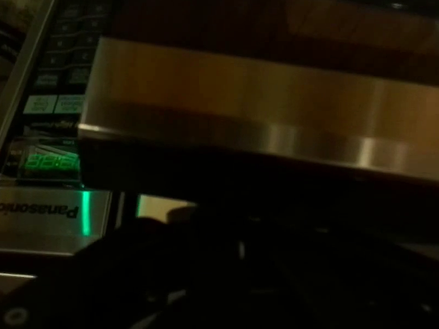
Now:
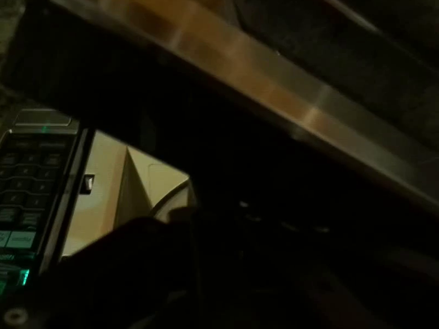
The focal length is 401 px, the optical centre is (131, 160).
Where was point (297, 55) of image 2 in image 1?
out of view
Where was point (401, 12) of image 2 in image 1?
out of view
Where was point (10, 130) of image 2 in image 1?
out of view
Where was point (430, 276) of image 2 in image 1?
on the gripper
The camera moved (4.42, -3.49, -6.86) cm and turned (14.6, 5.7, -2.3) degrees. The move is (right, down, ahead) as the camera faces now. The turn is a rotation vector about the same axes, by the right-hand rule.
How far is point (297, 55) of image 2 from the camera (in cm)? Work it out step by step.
Match in image 1: out of view, so can't triangulate
Depth by eye ≈ 41.0 cm
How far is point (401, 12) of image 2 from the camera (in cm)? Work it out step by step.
Match in image 1: out of view, so can't triangulate
Depth by eye ≈ 37.8 cm
